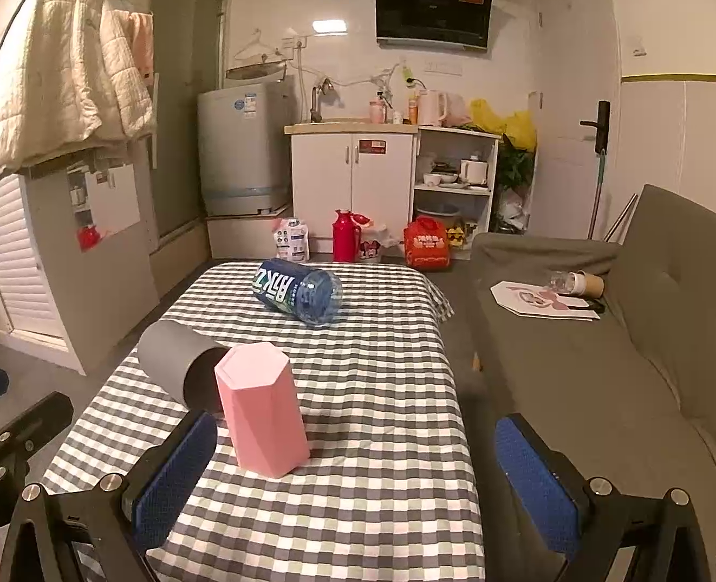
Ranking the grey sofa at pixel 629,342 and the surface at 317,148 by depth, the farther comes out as the surface at 317,148.
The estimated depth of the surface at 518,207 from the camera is 7 ft.
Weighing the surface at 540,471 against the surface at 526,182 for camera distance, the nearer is the surface at 540,471.
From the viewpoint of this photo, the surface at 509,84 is 6 ft away.
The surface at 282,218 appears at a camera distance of 6 ft.
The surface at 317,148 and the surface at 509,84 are 5 ft apart.
